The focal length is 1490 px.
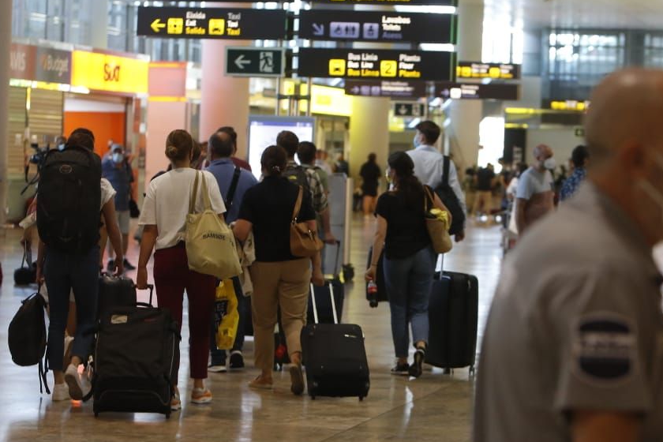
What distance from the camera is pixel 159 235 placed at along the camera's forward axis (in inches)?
376

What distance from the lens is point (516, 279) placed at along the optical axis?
227 cm

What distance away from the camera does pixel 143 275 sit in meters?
9.63

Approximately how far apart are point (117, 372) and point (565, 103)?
50203 millimetres

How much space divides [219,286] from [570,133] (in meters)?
53.1

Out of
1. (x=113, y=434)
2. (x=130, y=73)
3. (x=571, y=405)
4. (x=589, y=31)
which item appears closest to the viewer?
(x=571, y=405)

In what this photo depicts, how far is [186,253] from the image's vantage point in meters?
9.34

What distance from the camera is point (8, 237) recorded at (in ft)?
88.4

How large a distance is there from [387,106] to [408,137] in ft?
53.0

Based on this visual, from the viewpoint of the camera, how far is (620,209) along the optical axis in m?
2.29

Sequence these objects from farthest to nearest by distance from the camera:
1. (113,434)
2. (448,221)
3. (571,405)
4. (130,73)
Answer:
(130,73) → (448,221) → (113,434) → (571,405)

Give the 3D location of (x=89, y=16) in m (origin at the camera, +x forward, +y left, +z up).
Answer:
(37.25, 6.00, 5.09)

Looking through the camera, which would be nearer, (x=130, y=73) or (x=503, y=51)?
(x=130, y=73)

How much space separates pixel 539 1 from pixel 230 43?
1921 centimetres

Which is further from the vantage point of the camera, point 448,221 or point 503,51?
point 503,51

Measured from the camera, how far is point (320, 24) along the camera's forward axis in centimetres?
2158

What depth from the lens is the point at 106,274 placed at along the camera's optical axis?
1051 cm

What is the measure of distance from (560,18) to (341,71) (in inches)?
1208

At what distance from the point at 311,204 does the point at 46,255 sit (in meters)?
1.83

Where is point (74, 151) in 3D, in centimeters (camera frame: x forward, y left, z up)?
(939, 161, 44)

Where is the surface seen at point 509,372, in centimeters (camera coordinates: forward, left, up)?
(229, -28, -24)

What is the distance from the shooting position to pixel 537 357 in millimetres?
2235
